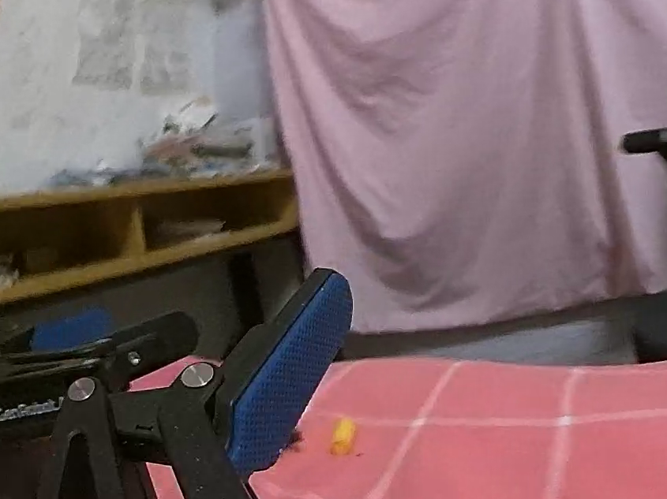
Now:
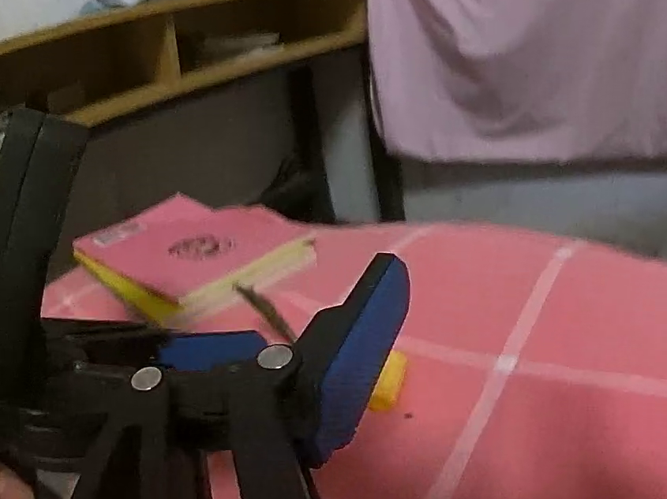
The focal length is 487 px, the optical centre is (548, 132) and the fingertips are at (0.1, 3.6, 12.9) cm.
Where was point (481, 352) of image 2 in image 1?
[401, 418]
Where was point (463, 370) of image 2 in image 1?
[390, 428]
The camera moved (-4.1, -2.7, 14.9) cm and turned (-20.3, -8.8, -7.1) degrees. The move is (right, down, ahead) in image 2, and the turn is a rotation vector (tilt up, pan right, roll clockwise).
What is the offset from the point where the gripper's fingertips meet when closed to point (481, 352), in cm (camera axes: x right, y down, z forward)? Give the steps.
Same point in image 1: (401, 418)
Lens distortion: too large to triangulate
Depth by eye ≈ 21.9 cm
Right of the camera ≈ -3.3 cm
Down from the camera ≈ 10.8 cm
From the fingertips = (right, down, depth) - fingertips = (-3.3, 10.8, 21.9) - (0.1, 3.6, 12.9) = (-3.4, 7.2, 9.0) cm
Between the fingers? no
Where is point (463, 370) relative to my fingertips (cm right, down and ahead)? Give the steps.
Same point in image 1: (390, 428)
Lens distortion: too large to triangulate
Depth by eye ≈ 20.8 cm
Right of the camera ≈ -4.0 cm
Down from the camera ≈ 11.3 cm
From the fingertips = (right, down, depth) - fingertips = (-4.0, 11.3, 20.8) - (0.1, 3.6, 12.9) = (-4.1, 7.7, 7.9) cm
Between the fingers? no
